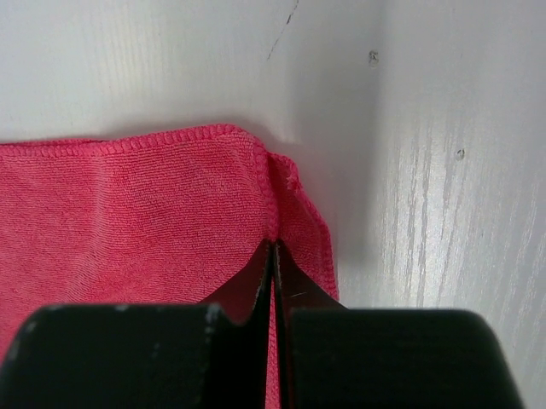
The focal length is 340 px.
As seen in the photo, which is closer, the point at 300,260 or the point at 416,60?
the point at 416,60

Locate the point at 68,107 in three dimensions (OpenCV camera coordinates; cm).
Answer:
(-10.2, -4.7, 16.5)

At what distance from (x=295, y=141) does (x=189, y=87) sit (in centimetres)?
5.3

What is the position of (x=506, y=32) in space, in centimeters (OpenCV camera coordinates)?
(7.9, -5.8, 11.4)

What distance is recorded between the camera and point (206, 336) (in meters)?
0.03

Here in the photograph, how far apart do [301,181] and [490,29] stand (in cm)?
8.6

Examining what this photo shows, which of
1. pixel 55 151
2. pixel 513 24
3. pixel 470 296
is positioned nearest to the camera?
pixel 513 24

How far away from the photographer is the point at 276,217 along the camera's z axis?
14.5cm

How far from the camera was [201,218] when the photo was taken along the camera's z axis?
0.15 m

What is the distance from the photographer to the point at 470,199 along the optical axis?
130 millimetres

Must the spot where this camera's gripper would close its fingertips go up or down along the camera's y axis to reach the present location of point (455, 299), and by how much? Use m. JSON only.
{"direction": "down", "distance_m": 0.025}

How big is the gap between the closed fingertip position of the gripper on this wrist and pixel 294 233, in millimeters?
10

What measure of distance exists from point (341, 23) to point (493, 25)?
5.2 centimetres

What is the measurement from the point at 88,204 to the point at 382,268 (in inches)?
5.78

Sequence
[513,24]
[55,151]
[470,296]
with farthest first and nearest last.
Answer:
[55,151], [470,296], [513,24]

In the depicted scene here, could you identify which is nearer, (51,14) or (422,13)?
(422,13)

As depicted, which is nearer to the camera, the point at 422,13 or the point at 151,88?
the point at 422,13

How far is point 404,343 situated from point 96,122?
0.567 ft

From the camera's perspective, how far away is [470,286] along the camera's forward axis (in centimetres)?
14.0

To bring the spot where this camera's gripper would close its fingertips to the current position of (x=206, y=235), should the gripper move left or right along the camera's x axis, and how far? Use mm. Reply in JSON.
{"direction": "left", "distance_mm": 31}

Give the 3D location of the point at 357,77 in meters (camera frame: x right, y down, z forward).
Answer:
(0.032, -0.048, 0.129)

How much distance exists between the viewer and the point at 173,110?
0.501ft

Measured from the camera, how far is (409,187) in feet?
0.44

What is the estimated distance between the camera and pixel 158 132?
0.488 feet

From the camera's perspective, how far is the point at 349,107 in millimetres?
133

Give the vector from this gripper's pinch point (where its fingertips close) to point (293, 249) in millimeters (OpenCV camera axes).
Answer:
(9, 4, 0)

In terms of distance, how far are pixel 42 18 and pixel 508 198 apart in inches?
8.52
